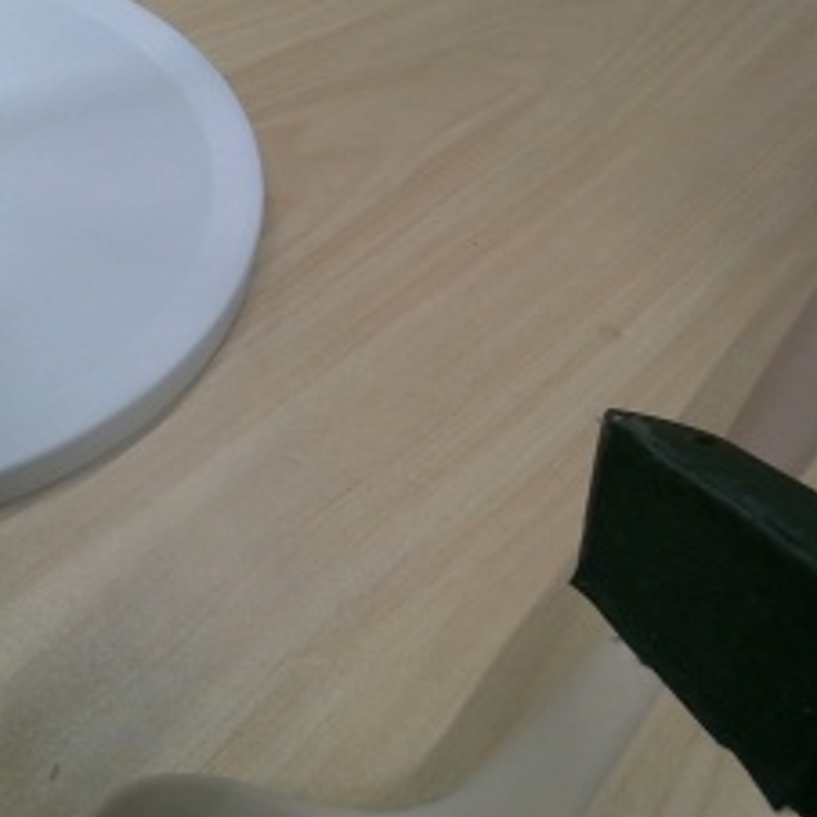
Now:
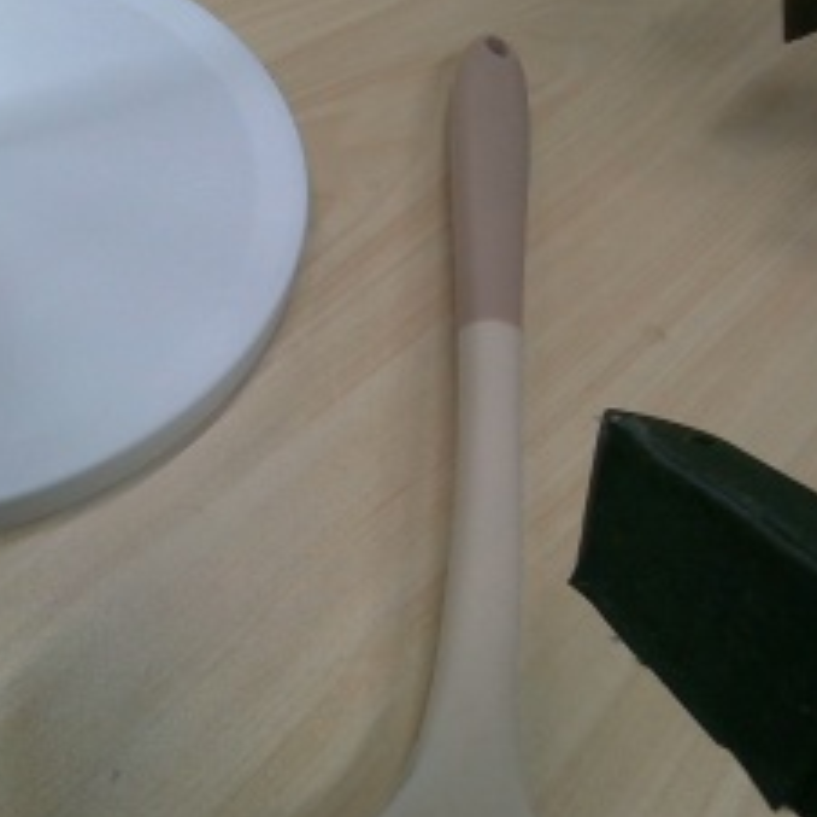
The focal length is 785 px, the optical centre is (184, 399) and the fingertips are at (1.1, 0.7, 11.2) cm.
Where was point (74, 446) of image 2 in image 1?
[26, 438]
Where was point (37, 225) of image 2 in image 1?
out of view
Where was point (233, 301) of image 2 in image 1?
[186, 297]
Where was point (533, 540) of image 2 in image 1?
[490, 533]
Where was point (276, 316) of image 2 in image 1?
[230, 313]
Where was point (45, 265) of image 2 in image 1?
out of view
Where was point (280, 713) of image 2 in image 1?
[228, 707]
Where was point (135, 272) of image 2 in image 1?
[89, 269]
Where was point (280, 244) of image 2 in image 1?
[234, 242]
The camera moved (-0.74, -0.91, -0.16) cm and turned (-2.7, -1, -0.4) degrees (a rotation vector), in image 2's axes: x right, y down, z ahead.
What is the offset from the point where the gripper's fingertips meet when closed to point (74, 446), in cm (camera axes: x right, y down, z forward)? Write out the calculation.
In image 1: (26, 438)
Lens distortion: small
Corrected for the turn = (26, 438) rotated by (2.7, 1, 0.4) degrees = (40, 400)
Shift in y = 400 - 446 = -46 px
Pixels from centre = 400 - 399 = 1 px
Depth = (focal length * move down - pixels from centre * move ahead) / shift = (785 * (-0.91) - 1 * (-0.16)) / (-46) = (-714.35 - (-0.16)) / (-46) = -714.19 / (-46) = 15.5 cm
Right of the camera = (x - centre x) * depth / focal length = (74 - 184) * 15.5 / 785 = -2.2 cm
Down from the camera = (y - centre y) * depth / focal length = (446 - 399) * 15.5 / 785 = 0.9 cm
Offset = (right, down, depth) - fingertips = (-2.2, 0.9, 15.5) - (1.1, 0.7, 11.2) = (-3.3, 0.2, 4.3) cm
Between the fingers? no
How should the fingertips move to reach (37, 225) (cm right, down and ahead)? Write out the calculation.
In image 1: out of view, so can't triangulate
Depth ≈ 18.3 cm
Right of the camera = (x - centre x) * depth / focal length = (37 - 184) * 18.3 / 785 = -3.4 cm
Down from the camera = (y - centre y) * depth / focal length = (225 - 399) * 18.3 / 785 = -4.1 cm
Offset = (right, down, depth) - fingertips = (-3.4, -4.1, 18.3) - (1.1, 0.7, 11.2) = (-4.5, -4.8, 7.1) cm
Between the fingers? no
